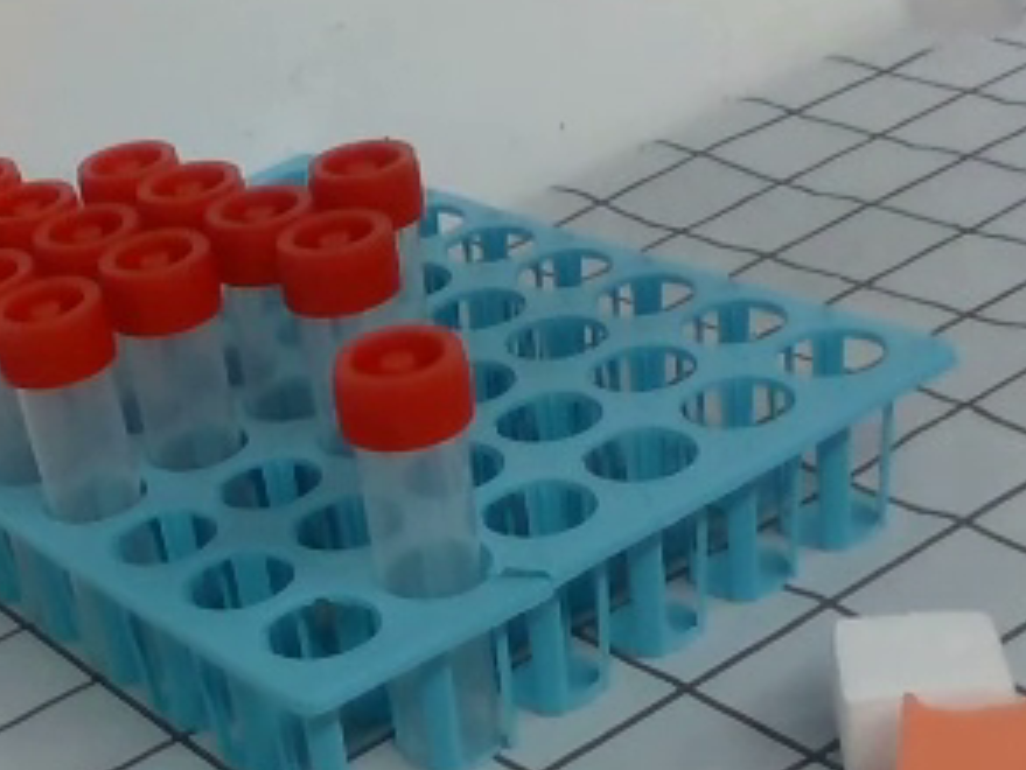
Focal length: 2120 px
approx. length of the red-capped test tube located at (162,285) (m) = 0.060
